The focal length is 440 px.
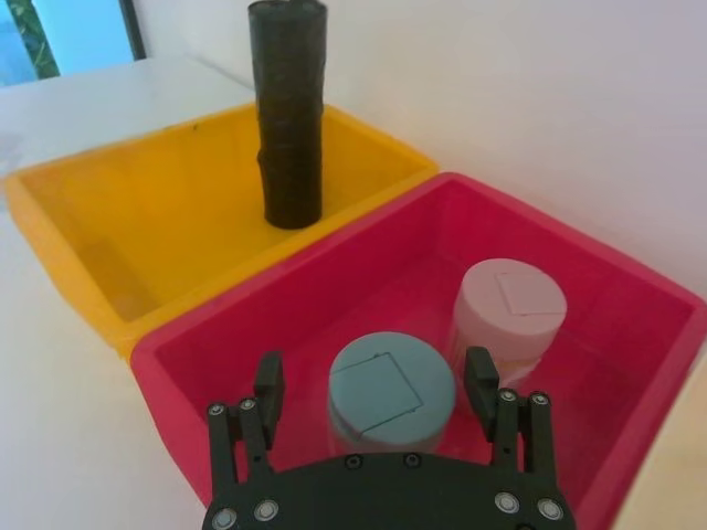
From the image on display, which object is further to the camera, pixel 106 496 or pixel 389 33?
pixel 389 33

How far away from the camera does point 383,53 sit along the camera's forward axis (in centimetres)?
38.7

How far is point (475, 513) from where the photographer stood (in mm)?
97

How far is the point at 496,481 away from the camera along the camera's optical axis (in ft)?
0.340

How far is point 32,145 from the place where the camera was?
0.494 meters

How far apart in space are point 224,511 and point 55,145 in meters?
0.533

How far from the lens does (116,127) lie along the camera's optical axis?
1.695ft

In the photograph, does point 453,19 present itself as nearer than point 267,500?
No

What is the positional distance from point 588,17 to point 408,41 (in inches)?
5.70

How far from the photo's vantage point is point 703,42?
228mm

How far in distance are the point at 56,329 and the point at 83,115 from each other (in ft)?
1.193

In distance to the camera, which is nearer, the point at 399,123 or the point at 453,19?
the point at 453,19

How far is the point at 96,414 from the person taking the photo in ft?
0.832

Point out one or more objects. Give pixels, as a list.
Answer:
- blue-lidded jar [392,393]
- pink-lidded jar [508,310]

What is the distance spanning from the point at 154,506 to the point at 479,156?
328 millimetres

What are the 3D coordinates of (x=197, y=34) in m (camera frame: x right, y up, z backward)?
(-0.220, 0.334, -0.624)

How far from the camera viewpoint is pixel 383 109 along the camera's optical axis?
1.361 ft

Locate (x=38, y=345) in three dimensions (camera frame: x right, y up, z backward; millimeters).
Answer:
(-208, -53, -288)
